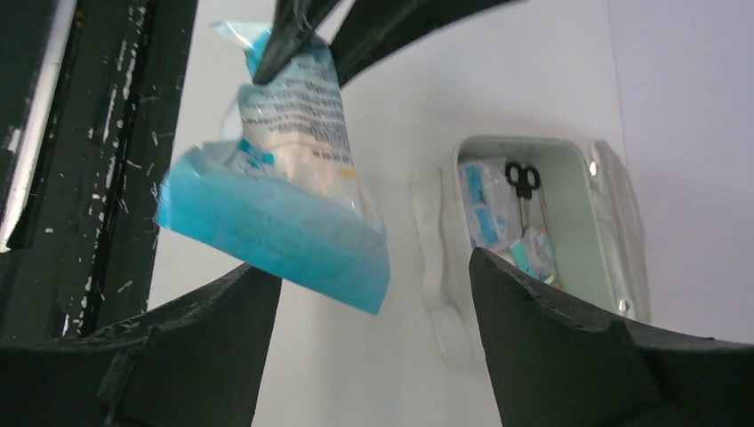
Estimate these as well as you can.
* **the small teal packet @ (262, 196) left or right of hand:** Left.
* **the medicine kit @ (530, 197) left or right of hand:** Right.
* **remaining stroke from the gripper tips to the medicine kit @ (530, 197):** 26.4 cm.
